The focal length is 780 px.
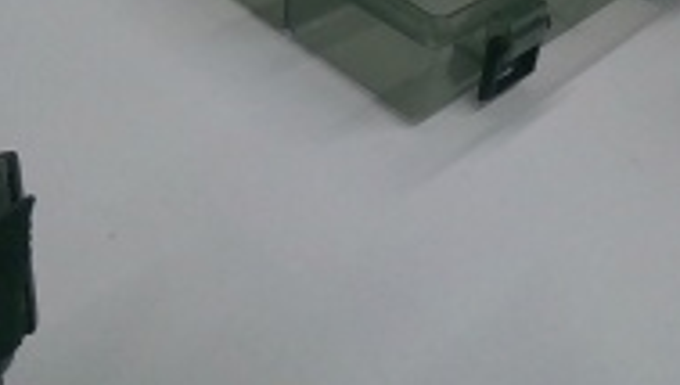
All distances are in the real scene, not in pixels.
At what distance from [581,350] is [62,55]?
0.612 feet

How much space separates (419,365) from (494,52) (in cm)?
10.5

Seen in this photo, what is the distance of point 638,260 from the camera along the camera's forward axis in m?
0.223

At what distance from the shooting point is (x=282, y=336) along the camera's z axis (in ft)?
0.636

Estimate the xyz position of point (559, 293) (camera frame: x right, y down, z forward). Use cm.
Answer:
(5.9, 2.7, 21.2)

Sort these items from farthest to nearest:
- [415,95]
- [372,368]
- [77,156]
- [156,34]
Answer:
[156,34], [415,95], [77,156], [372,368]

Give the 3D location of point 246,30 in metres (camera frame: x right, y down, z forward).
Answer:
(-0.034, -0.059, 0.281)

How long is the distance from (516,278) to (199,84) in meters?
0.119

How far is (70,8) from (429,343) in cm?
17.9

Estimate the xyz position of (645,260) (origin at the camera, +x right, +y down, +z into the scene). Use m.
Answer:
(0.087, 0.019, 0.224)

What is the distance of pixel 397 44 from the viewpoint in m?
0.246

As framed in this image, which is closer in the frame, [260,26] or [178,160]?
[178,160]

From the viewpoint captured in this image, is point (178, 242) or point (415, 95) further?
point (415, 95)

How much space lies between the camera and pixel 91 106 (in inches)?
9.62

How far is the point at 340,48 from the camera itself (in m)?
0.267

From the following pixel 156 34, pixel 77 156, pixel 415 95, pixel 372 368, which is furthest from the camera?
pixel 156 34

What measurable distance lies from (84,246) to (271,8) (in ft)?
0.388

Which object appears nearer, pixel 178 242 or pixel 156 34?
pixel 178 242

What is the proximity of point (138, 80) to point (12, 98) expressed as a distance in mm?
39

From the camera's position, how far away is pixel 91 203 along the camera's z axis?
0.217 meters

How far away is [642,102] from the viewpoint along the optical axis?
0.275 m

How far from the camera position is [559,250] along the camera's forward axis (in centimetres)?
22.3

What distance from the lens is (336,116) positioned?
252mm
